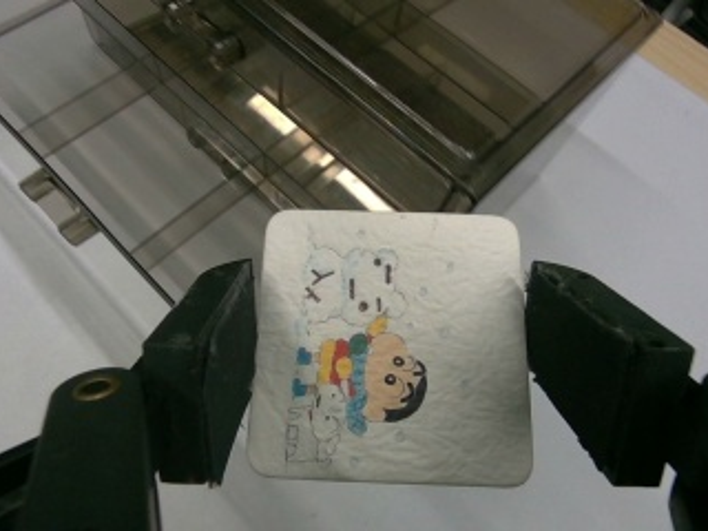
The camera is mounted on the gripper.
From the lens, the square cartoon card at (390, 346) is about 8.7 cm away.
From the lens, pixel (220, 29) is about 16.9 cm away.
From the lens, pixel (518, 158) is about 14.5 cm away.
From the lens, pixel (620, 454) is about 6.8 cm away.
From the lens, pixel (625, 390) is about 6.6 cm away.
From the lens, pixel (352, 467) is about 8.2 cm away.
